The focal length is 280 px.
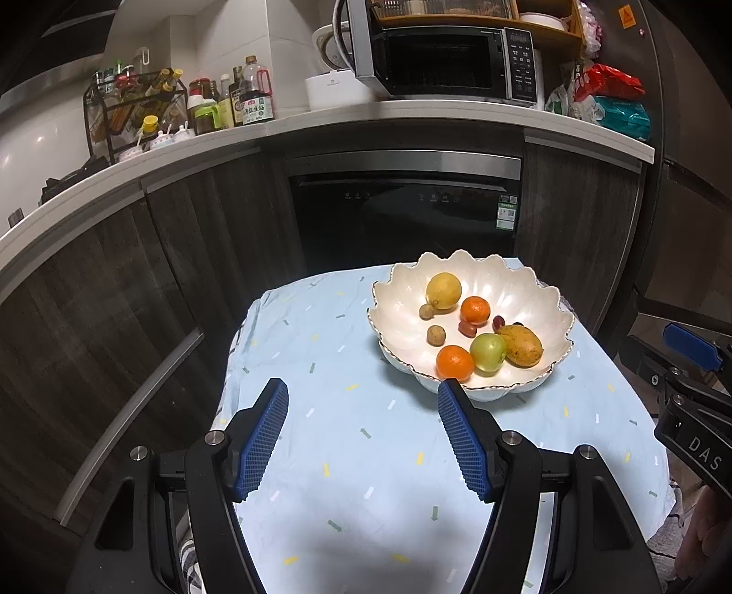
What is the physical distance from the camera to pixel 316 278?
0.547m

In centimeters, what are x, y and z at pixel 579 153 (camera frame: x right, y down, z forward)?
(45.7, -33.3, 38.6)

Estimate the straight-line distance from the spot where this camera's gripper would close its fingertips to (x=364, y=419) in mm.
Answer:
190

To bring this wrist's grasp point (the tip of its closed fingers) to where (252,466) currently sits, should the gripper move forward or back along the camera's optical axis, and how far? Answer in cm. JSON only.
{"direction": "back", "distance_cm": 5.9}

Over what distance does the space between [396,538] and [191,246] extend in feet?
1.937

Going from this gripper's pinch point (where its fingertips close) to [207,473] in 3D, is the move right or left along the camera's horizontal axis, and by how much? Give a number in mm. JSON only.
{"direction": "left", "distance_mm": 41}

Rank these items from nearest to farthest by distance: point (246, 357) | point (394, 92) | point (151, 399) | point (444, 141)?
1. point (246, 357)
2. point (151, 399)
3. point (444, 141)
4. point (394, 92)

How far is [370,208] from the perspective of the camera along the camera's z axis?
0.662 metres

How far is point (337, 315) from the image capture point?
45.0 cm

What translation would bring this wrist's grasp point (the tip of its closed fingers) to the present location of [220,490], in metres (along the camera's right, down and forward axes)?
(-0.035, 0.010, -0.077)

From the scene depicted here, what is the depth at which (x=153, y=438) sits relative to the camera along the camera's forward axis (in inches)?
16.71

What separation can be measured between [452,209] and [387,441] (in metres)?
0.520

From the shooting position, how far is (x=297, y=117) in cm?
53.2

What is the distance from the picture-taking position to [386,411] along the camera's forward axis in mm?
307

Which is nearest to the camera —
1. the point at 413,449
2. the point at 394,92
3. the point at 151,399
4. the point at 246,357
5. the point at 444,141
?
the point at 413,449

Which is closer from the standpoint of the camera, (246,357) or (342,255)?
(246,357)

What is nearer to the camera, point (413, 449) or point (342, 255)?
point (413, 449)

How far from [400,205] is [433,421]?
507mm

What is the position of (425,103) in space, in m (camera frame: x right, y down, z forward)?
(0.125, -0.413, 0.435)

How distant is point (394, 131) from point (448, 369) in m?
0.508

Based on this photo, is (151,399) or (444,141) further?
(444,141)

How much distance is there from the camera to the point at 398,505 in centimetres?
21.7

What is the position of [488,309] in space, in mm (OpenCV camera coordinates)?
(183, -3, 377)

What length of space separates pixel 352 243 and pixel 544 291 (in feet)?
1.678

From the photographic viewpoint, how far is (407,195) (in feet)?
1.996

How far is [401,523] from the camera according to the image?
0.659 feet

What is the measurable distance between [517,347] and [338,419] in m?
0.234
